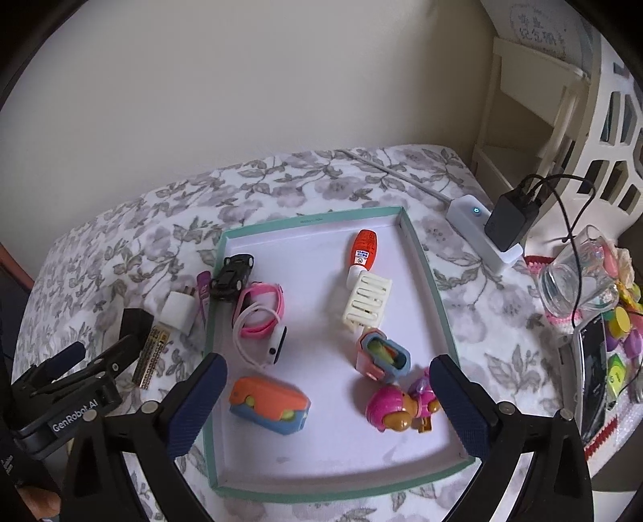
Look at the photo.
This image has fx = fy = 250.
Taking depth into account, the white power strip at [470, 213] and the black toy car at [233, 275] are 30.0 centimeters apart.
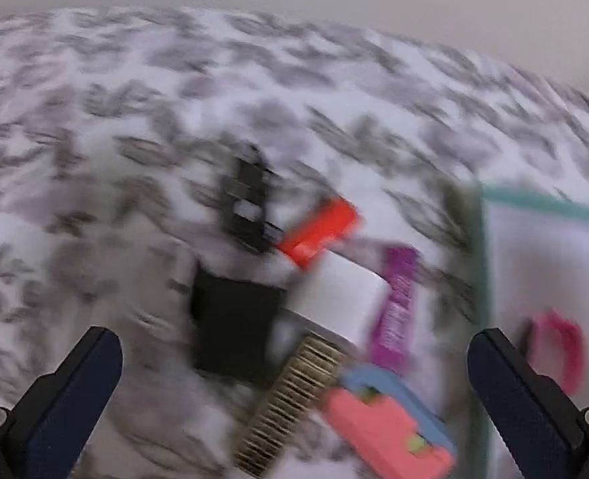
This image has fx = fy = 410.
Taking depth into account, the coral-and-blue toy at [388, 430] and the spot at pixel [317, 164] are 18.3 centimeters apart.
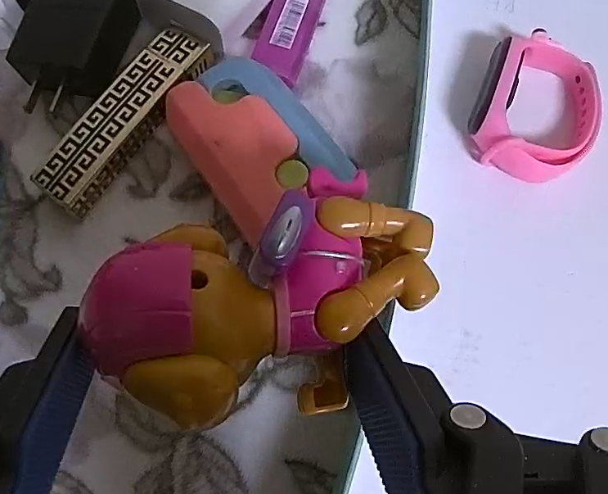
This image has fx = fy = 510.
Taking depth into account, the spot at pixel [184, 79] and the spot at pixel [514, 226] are 12.9 centimeters apart.
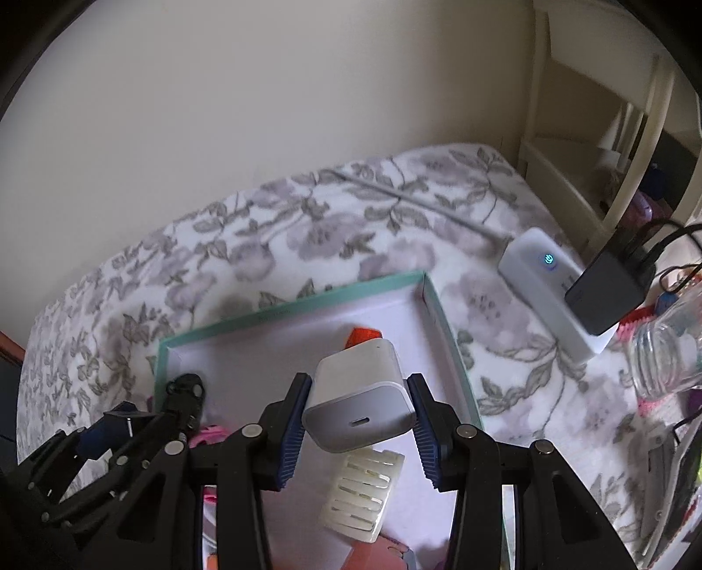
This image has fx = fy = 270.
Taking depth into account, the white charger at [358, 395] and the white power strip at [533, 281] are 16.5 centimeters apart.
